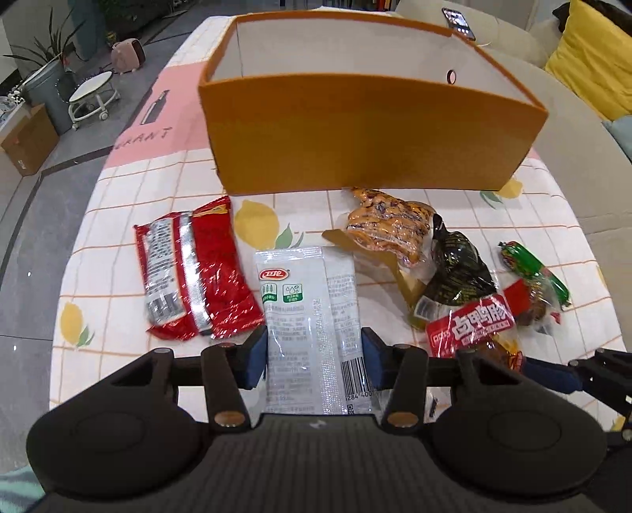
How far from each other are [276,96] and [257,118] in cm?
2.2

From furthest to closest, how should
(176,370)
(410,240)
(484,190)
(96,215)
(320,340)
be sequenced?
(484,190)
(96,215)
(410,240)
(320,340)
(176,370)

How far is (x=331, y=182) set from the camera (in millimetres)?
252

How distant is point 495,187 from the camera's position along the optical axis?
27.2 cm

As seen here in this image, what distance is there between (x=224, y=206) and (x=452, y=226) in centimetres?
20.1

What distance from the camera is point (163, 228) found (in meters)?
0.204

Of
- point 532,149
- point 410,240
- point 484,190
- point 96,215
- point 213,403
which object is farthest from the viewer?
point 532,149

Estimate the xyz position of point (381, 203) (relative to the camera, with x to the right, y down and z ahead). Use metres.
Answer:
(0.050, -0.047, 0.226)

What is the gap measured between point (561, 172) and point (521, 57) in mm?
754

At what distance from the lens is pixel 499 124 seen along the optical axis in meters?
0.195

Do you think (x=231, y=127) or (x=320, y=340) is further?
(x=231, y=127)

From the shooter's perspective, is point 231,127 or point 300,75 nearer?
point 300,75

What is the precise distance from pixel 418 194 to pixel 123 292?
0.905 ft

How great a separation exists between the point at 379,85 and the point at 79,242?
302 millimetres

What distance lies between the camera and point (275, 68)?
32.4 centimetres

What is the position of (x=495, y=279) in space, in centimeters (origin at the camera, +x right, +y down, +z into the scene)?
(15.5, 1.4, 22.4)

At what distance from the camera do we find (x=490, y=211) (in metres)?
0.262

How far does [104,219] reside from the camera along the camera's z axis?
23.7cm

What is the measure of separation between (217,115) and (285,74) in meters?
0.054

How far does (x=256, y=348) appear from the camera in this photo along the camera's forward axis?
0.122 meters

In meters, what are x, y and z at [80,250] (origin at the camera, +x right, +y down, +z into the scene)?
(-0.233, -0.013, 0.219)

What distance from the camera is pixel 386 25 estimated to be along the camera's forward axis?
0.276m
